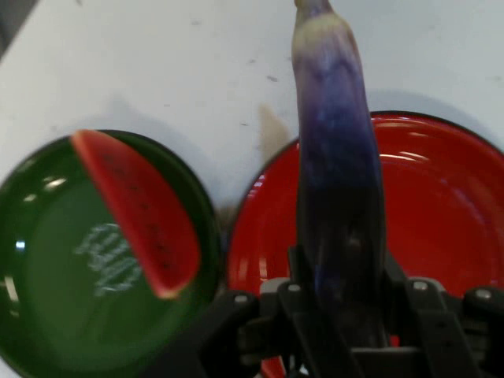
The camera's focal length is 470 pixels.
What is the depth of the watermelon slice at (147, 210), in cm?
38.4
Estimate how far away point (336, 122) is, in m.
0.165
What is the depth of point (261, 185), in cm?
38.6
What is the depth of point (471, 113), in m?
0.406
